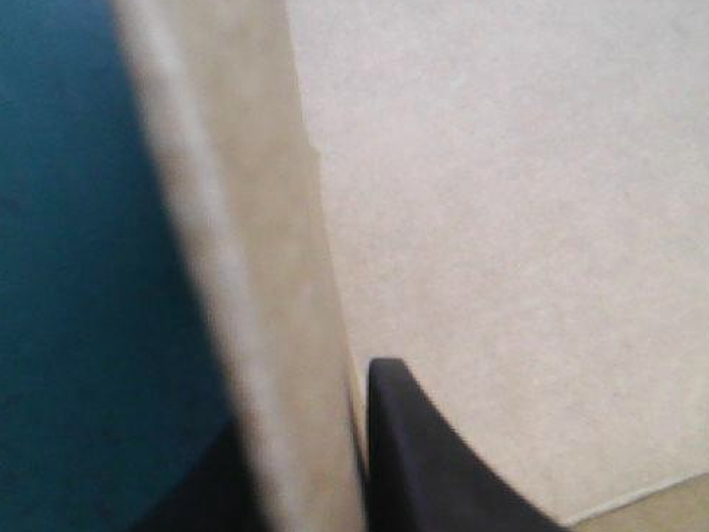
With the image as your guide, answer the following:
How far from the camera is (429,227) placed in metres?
0.170

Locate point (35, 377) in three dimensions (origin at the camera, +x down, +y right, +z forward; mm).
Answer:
(26, -74, 166)

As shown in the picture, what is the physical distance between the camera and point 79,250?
160 millimetres

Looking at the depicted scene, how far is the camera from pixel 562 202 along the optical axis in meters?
0.175

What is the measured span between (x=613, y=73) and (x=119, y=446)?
0.147 meters

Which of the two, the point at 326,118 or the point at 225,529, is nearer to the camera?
the point at 225,529

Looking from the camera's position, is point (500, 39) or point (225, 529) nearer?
point (225, 529)

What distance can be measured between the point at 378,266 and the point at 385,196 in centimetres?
1.7

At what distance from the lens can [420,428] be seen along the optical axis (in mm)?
94

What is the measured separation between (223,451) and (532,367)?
0.114 m

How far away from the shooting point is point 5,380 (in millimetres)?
165

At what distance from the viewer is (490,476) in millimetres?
83

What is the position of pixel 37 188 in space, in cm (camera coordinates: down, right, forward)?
(-1.7, -6.9, 15.4)

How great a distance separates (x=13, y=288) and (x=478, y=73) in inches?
4.54

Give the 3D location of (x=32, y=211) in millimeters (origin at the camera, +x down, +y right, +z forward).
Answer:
(-12, -71, 156)

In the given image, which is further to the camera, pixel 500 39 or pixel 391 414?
pixel 500 39

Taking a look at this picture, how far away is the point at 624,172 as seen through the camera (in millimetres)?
176

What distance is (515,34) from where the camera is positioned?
0.161 meters

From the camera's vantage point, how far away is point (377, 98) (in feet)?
0.522

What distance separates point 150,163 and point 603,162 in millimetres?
106

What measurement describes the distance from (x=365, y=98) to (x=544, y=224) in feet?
0.177
